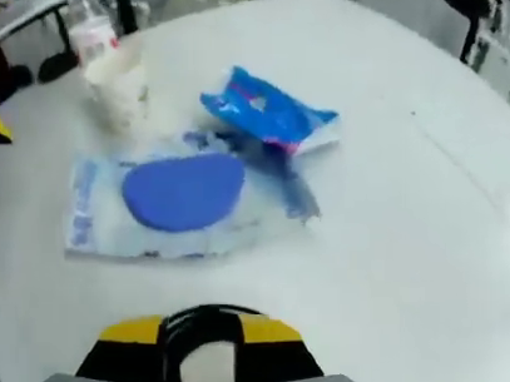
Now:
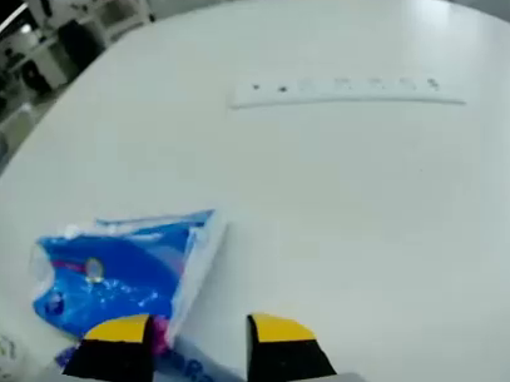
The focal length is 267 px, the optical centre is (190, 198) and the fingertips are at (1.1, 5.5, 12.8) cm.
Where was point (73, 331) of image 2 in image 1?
[225, 120]
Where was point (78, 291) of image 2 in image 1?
[241, 105]
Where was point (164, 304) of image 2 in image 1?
[296, 138]
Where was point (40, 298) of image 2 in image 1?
[209, 94]
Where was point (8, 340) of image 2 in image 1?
[150, 106]
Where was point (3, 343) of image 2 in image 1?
[148, 103]
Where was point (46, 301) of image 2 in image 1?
[213, 98]
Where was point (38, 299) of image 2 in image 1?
[207, 94]
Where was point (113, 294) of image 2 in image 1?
[263, 118]
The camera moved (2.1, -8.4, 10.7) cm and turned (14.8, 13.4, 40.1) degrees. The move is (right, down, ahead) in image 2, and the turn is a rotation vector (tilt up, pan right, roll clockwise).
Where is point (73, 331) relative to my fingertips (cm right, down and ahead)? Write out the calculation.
Same point in image 1: (225, 120)
Lens distortion: too large to triangulate
Depth ≈ 14.6 cm
Right of the camera ≈ -7.7 cm
Down from the camera ≈ 8.7 cm
Offset = (right, down, depth) − fingertips = (-7.7, 8.7, 14.6) − (1.1, 5.5, 12.8) = (-8.8, 3.2, 1.8) cm
Between the fingers? no
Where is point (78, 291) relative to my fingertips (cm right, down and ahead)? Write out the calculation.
Same point in image 1: (241, 105)
Lens distortion: too large to triangulate
Depth ≈ 16.5 cm
Right of the camera ≈ -7.8 cm
Down from the camera ≈ 6.5 cm
Offset = (right, down, depth) − fingertips = (-7.8, 6.5, 16.5) − (1.1, 5.5, 12.8) = (-8.9, 1.0, 3.7) cm
Between the fingers? no
